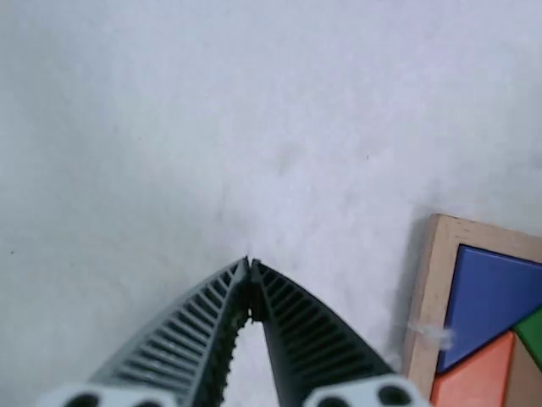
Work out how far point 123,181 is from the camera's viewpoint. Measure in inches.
6 in

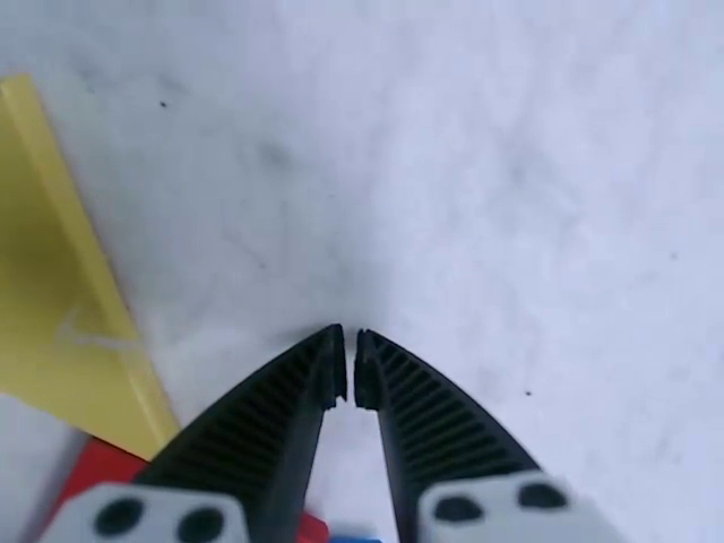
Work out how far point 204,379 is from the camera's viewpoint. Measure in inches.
5 in

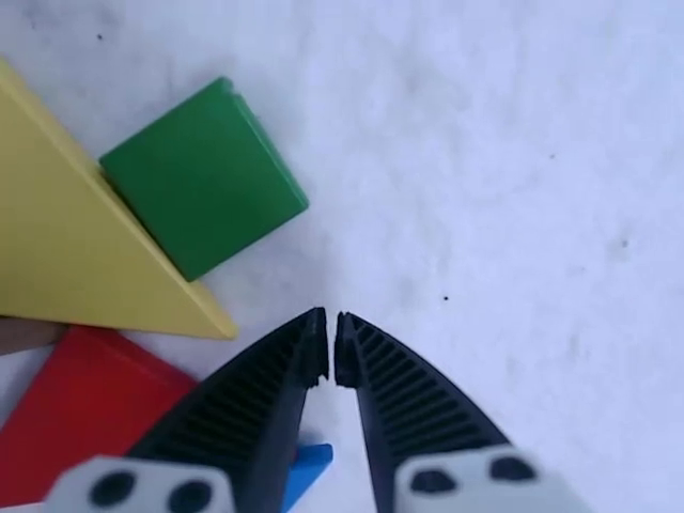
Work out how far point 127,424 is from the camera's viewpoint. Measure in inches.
5 in

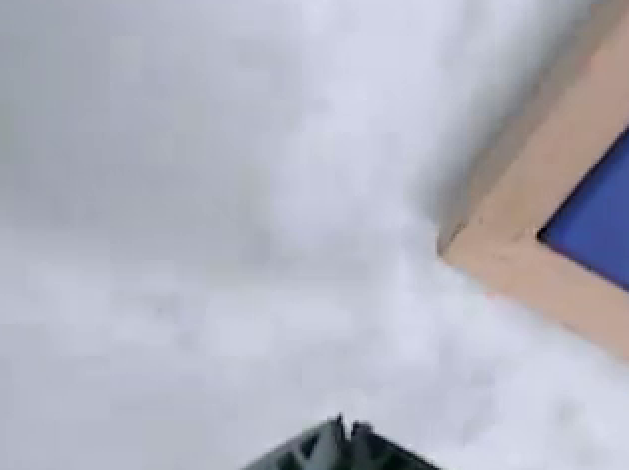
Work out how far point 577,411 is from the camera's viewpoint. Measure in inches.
6 in

